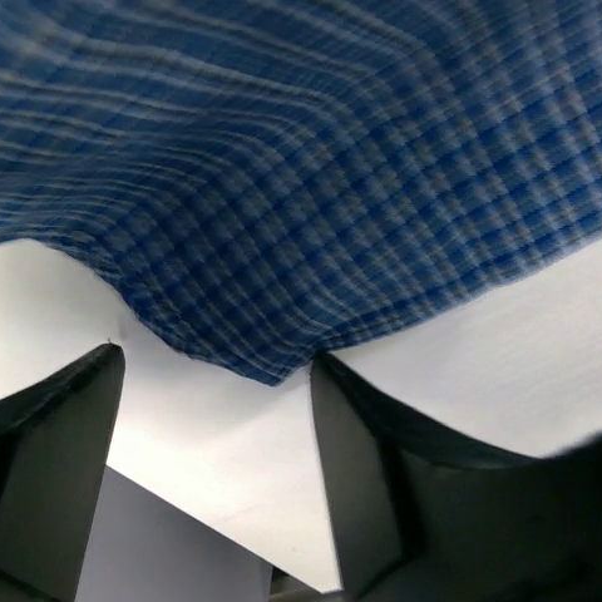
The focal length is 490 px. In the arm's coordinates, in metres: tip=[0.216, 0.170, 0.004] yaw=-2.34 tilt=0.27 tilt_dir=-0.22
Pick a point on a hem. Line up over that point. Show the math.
Hem: pixel (270, 373)
Spot straight below the gripper: (214, 360)
Gap right in the image ≈ 0.018 m
Gap up in the image ≈ 0.000 m
Image right, in the arm's axes = (cos(yaw), sin(yaw)) = (cos(-2.34), sin(-2.34)) = (-0.696, -0.718)
Image up, in the arm's axes = (-sin(yaw), cos(yaw)) = (0.718, -0.696)
Move = gap right × image right + gap up × image up = 0.018 × (-0.696, -0.718) + 0.000 × (0.718, -0.696) = (-0.013, -0.013) m
New position = tip + move = (0.216, 0.170) + (-0.013, -0.013) = (0.203, 0.157) m
Distance to move = √((-0.013)² + (-0.013)²) = 0.018 m
Lined up before moving (within 0.02 m)? 0.018 < 0.02, so yes
